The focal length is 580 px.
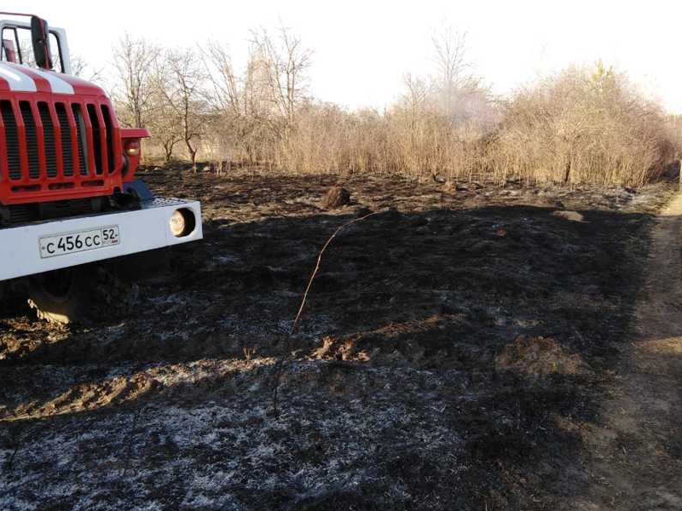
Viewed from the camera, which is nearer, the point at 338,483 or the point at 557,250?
the point at 338,483

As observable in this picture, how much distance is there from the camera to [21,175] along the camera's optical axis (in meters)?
4.01

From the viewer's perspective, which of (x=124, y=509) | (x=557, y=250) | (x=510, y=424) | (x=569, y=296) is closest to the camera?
(x=124, y=509)

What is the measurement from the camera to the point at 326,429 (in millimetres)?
3388

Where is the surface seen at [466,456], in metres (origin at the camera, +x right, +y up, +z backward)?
(0.69, -1.10, -3.09)

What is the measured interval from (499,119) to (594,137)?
4.06 m

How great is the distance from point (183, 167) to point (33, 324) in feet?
58.8

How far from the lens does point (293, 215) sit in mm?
10981

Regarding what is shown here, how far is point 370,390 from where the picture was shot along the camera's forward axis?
3888 mm

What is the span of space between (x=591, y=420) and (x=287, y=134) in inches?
740

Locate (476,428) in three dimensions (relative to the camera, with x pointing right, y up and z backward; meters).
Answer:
(0.81, -1.04, -3.39)

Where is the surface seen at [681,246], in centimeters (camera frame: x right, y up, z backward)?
(510, 13, -852)

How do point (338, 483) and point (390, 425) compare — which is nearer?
point (338, 483)

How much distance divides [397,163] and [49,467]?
17.0 m

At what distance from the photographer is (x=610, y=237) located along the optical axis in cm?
929

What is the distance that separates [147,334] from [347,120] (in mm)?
16805

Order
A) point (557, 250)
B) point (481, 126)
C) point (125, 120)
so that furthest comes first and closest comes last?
point (125, 120) > point (481, 126) > point (557, 250)

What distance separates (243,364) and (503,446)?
79.5 inches

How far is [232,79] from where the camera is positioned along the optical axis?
26.6 m

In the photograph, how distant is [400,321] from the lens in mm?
5167

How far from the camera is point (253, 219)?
10566mm

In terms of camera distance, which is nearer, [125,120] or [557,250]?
[557,250]

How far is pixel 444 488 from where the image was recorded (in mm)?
2804
